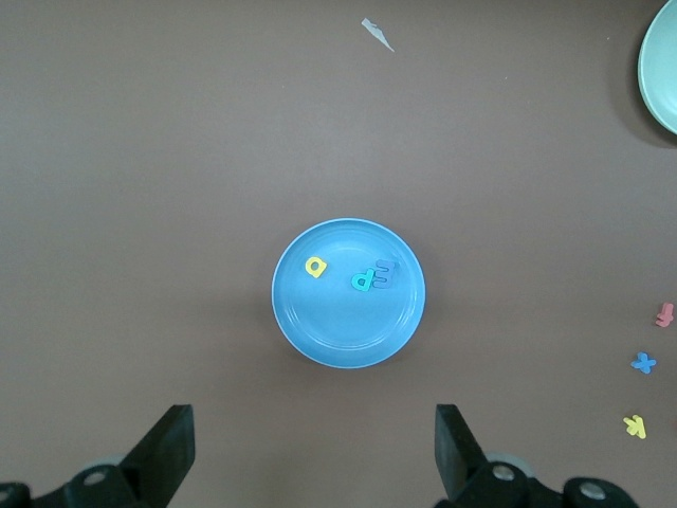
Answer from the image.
[request] Moving forward 30 cm along where it's aimed, does the hand stay short of the blue plate seen at (349, 316)?
[reply] yes
[request] aligned with the blue plate seen at (349, 316) within 3 cm?
[reply] no
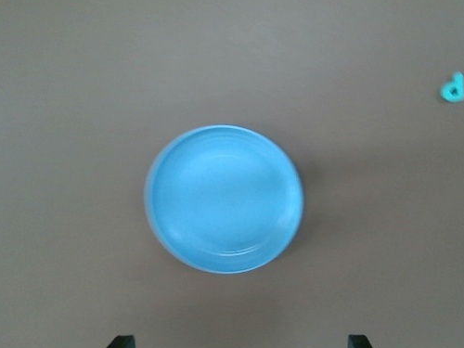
[request] Moving forward 10 cm along where it's aimed, does the hand stay short of the blue plate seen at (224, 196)?
[reply] yes
[request] aligned with the blue plate within 3 cm?
[reply] no
